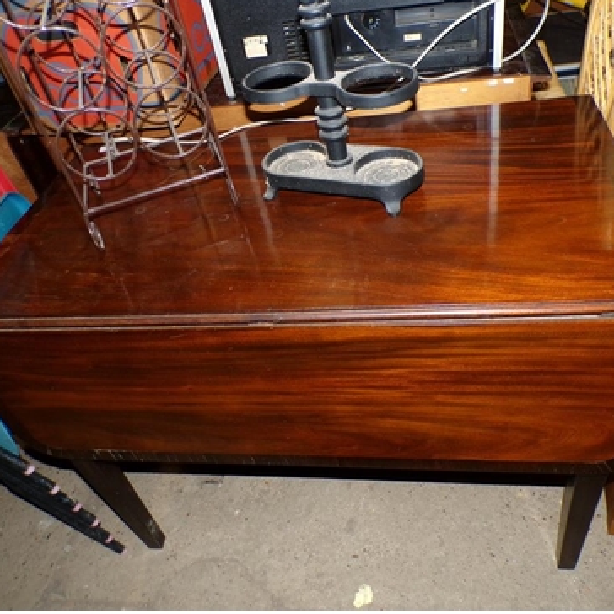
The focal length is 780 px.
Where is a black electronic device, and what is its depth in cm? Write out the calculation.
Location: (356, 22)
Edge pixels: (208, 22), (501, 22)
Span in pixels = 501 - 208 = 293 px
True span ≈ 50.8 cm
Distance = focal length * true span / span in pixels = 780 * 50.8 / 293 = 135.2 cm
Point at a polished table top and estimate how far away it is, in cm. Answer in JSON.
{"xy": [355, 253], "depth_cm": 110.1}
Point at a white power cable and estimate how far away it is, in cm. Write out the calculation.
Location: (457, 24)
Edge pixels: (375, 54), (547, 12)
Span in pixels = sqrt((547 - 375)^2 + (54 - 12)^2) = 177 px
True span ≈ 28.5 cm
Distance = focal length * true span / span in pixels = 780 * 28.5 / 177 = 125.6 cm
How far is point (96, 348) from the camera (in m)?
1.086
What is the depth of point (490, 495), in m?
1.593
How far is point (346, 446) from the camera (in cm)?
115.6
